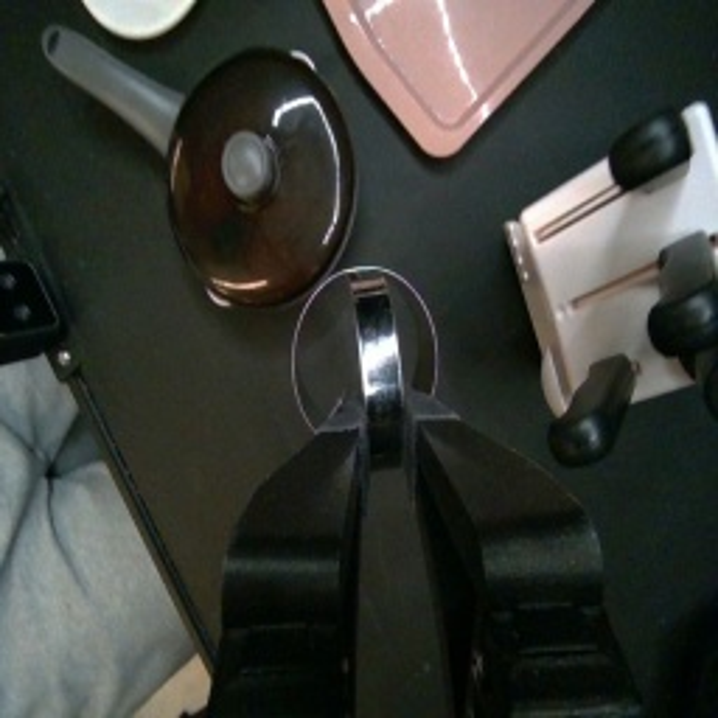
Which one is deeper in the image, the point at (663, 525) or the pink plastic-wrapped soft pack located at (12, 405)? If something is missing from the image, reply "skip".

skip

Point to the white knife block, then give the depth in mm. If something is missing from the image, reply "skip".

(618, 267), 163 mm

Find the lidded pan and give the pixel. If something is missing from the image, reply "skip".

(259, 169)

